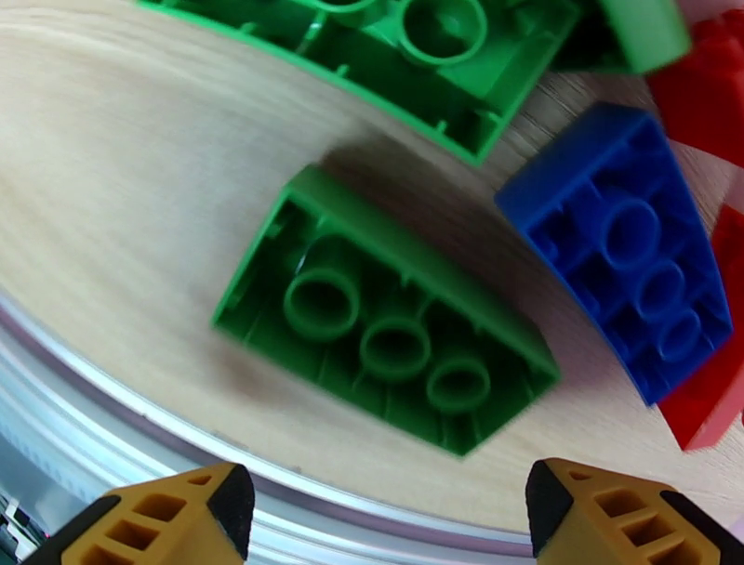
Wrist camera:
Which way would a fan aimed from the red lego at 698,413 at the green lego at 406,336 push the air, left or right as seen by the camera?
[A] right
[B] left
B
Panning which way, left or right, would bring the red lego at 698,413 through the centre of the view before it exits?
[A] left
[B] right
B
